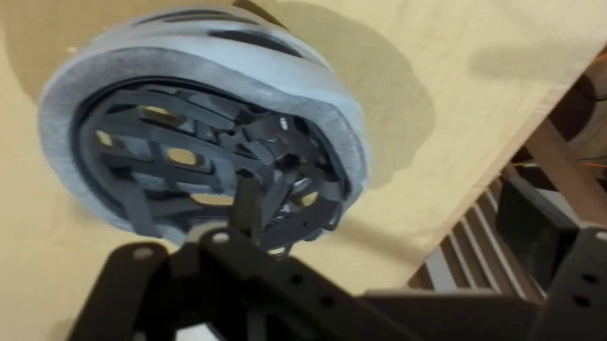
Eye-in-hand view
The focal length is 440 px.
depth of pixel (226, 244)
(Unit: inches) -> about 4.4 inches
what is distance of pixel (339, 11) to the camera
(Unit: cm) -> about 35.8 centimeters
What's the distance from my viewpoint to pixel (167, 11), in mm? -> about 280 millimeters
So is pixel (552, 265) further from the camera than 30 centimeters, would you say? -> no
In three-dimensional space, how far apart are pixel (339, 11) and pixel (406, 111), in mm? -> about 127 millimeters
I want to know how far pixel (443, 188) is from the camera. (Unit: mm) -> about 513 millimeters
